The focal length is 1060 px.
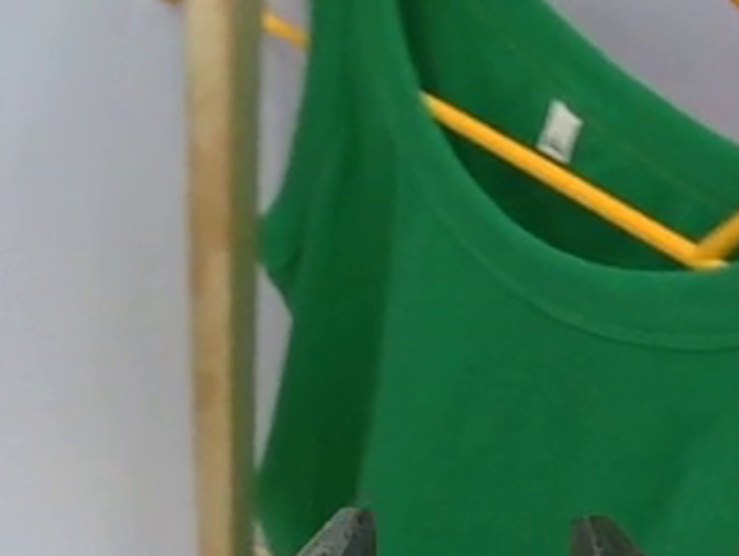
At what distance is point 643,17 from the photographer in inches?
19.66

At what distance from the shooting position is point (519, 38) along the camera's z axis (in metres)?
0.36

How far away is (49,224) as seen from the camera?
23.13 inches

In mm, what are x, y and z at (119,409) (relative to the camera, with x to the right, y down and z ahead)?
(-146, 79, 642)

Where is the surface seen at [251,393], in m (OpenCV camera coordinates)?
(-0.051, 0.052, 0.472)

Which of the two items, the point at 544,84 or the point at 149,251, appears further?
the point at 149,251

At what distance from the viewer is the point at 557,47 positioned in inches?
13.71

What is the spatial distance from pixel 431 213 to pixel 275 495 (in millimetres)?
222

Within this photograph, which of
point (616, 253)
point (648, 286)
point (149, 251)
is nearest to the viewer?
point (648, 286)

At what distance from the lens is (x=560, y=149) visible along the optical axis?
353 mm

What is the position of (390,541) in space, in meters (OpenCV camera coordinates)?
(0.010, 0.121, 0.477)

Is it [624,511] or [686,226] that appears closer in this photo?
[686,226]

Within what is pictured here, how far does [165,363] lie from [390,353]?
0.23 m

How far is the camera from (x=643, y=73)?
0.51 metres

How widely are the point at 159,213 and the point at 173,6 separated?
109 mm

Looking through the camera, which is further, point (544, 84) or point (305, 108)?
point (305, 108)

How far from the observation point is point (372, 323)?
458mm

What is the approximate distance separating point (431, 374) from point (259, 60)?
13.3 cm

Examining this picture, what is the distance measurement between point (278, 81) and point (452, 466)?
195 millimetres

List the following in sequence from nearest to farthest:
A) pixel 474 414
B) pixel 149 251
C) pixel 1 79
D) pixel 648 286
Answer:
pixel 648 286 → pixel 474 414 → pixel 1 79 → pixel 149 251

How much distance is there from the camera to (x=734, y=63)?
1.657 ft

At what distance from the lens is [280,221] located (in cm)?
48.1

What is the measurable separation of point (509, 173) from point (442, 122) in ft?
0.11
